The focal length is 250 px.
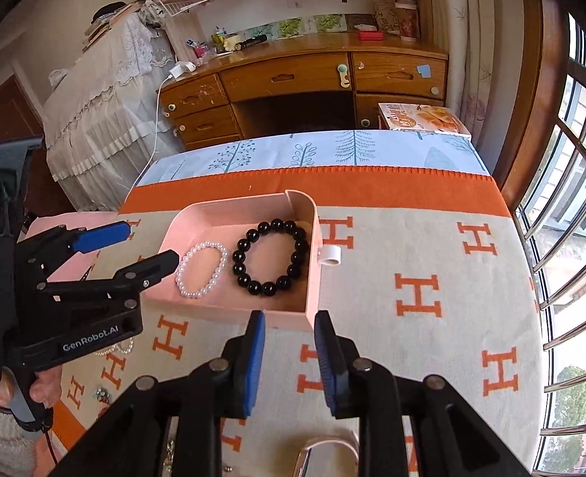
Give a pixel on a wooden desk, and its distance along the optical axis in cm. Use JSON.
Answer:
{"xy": [296, 81], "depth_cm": 76.3}

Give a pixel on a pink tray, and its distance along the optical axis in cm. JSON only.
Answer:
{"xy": [224, 314], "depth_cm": 21.0}

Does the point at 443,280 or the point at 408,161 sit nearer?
the point at 443,280

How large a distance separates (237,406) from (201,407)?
0.040 ft

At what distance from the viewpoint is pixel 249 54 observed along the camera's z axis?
791 mm

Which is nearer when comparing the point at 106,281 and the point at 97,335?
the point at 97,335

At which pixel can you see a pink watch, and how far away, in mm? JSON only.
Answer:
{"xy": [328, 463], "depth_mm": 136}

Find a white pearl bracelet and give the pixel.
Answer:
[202,270]

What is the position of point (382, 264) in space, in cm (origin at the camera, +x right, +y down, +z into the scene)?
(9.1, 2.5, 23.6)

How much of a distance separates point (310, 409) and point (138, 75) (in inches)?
54.61

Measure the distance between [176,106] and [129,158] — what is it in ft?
1.475

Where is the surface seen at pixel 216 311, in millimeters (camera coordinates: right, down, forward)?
(-67, 64, 203)

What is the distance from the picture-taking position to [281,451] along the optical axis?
150 millimetres

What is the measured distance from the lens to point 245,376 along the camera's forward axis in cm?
6.9

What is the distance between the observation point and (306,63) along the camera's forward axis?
696 mm

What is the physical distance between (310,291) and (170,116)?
115.0cm

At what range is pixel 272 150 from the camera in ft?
1.310

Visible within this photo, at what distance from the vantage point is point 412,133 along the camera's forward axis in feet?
1.181

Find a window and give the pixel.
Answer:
(570, 258)

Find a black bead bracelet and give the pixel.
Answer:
(272, 258)

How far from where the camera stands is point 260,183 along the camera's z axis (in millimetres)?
347

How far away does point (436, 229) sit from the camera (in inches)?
9.61

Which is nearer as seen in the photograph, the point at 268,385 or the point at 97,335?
the point at 97,335
